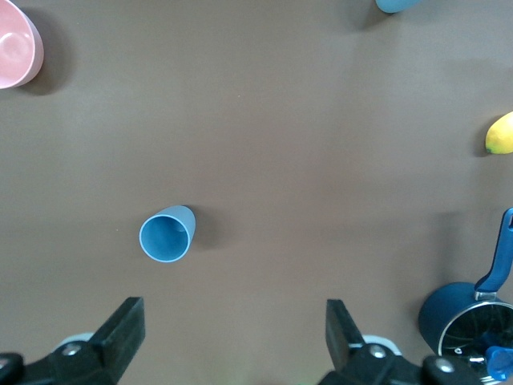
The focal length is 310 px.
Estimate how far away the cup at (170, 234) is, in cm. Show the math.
Actual size ≈ 9.1 cm
Opposite edges: (143, 248), (194, 222)
Apparent size = √((194 - 143)² + (248 - 222)²) = 57 px
Distance = focal length · actual size / apparent size = 310 · 9.1 / 57 = 49.5 cm
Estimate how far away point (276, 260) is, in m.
0.59
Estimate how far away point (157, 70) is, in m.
0.52
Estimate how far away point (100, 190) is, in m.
0.56
